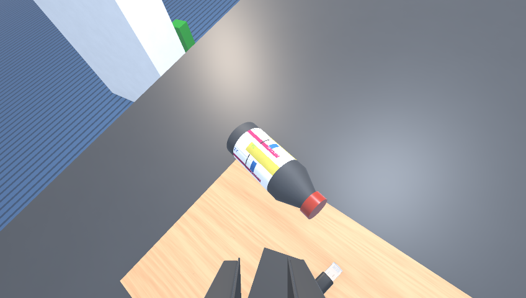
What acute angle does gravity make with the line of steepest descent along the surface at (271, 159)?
84°
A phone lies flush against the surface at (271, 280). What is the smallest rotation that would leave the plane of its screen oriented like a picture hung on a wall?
90°
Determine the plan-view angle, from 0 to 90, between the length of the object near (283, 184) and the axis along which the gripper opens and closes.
51°
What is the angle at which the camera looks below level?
56°
